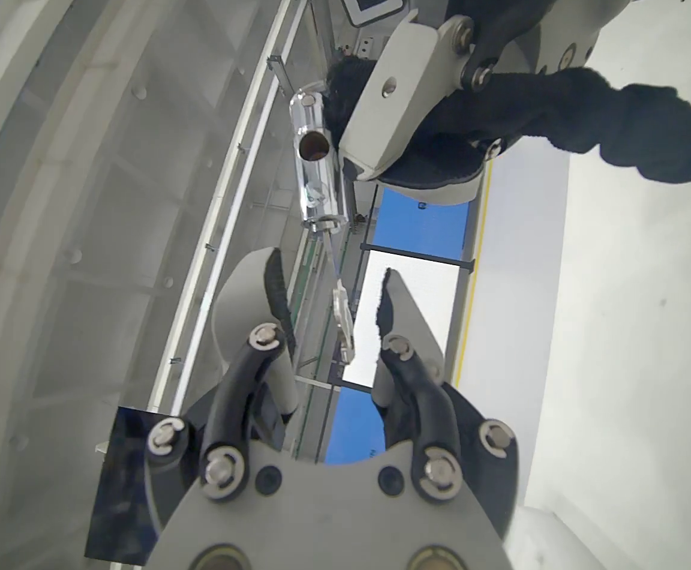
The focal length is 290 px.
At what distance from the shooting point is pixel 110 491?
7.850ft

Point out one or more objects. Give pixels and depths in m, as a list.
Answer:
- silver lock cylinder [312,155]: 0.107 m

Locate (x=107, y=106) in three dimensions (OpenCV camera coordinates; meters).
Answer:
(-2.485, -1.861, 2.697)

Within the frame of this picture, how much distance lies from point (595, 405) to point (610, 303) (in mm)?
120

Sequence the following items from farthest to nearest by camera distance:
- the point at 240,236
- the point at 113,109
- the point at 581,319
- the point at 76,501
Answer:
the point at 240,236, the point at 76,501, the point at 113,109, the point at 581,319

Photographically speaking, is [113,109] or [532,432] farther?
[113,109]

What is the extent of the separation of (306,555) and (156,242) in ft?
14.259

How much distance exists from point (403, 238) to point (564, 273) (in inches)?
104.41

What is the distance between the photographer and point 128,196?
3.152 m

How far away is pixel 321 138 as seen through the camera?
0.105m

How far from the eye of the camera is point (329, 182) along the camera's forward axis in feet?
0.349

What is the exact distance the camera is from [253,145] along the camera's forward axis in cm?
417.9

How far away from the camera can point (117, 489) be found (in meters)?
2.395

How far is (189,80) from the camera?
358.0 centimetres

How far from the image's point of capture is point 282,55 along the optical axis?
4.304 meters

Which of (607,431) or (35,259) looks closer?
(607,431)

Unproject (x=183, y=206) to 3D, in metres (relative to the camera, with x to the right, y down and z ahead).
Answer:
(-2.257, -1.088, 3.837)

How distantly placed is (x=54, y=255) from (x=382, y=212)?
332.0 centimetres
